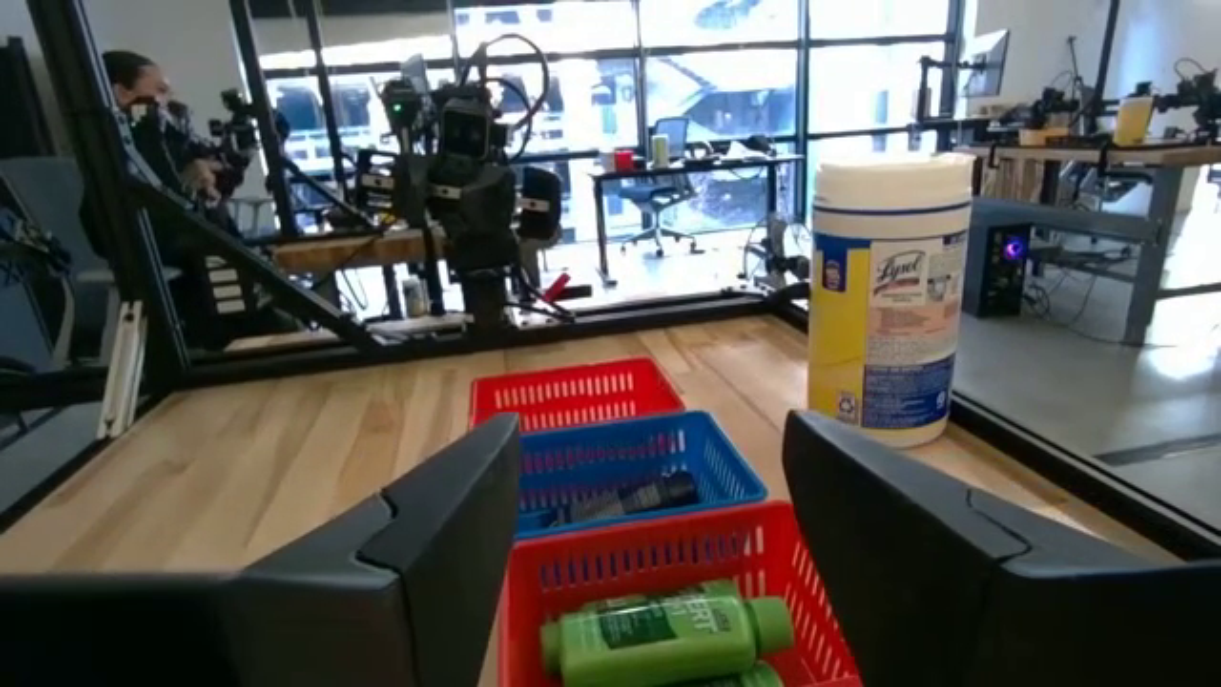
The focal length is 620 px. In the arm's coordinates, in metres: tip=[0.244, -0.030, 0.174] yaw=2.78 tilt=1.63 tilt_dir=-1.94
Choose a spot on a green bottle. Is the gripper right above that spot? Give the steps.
Green bottle: pixel (666, 630)
Where the gripper would land: below the image
Gap right in the image ≈ -0.001 m
Gap up in the image ≈ 0.109 m
Image right, in the arm's axes = (cos(yaw), sin(yaw)) = (cos(2.78), sin(2.78)) = (-0.935, 0.354)
Image up, in the arm's axes = (-sin(yaw), cos(yaw)) = (-0.354, -0.935)
Move = gap right × image right + gap up × image up = -0.001 × (-0.935, 0.354) + 0.109 × (-0.354, -0.935) = (-0.038, -0.102) m
New position = tip + move = (0.244, -0.030) + (-0.038, -0.102) = (0.206, -0.132) m
Distance to move = √((-0.038)² + (-0.102)²) = 0.109 m
Lined up (within 0.02 m)? 0.109 ≥ 0.02, so no
